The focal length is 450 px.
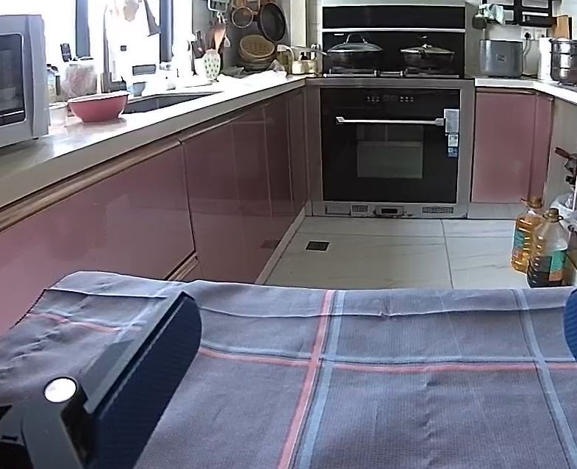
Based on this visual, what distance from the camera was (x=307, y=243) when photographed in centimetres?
228.2

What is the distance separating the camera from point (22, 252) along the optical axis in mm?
609

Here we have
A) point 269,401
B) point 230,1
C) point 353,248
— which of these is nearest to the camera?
point 269,401

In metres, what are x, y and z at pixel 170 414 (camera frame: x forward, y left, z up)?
(0.286, 0.085, -0.123)

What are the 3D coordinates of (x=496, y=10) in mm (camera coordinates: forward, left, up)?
(2302, -1239, 1358)

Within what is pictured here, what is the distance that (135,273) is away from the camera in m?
0.938

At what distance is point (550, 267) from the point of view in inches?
63.14

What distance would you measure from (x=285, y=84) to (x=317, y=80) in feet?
1.211

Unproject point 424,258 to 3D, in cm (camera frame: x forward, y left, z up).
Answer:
(203.7, -62.4, -11.8)

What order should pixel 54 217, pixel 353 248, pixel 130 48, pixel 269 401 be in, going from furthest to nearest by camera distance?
pixel 353 248 > pixel 130 48 > pixel 54 217 > pixel 269 401

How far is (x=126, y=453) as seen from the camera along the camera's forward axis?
8.1cm

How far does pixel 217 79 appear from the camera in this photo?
2274mm

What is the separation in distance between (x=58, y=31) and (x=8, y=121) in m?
0.921

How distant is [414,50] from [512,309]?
220.7 cm

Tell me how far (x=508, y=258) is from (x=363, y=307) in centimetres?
181.8

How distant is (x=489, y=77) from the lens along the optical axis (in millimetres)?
2180

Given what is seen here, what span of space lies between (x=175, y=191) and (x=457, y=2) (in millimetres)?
2175

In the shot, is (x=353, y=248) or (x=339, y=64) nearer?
(x=353, y=248)

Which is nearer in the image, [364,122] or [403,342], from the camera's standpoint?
[403,342]

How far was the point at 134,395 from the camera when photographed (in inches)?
3.44

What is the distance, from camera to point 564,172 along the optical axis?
5.628ft

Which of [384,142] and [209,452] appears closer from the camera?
[209,452]

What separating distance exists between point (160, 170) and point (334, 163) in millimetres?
1555
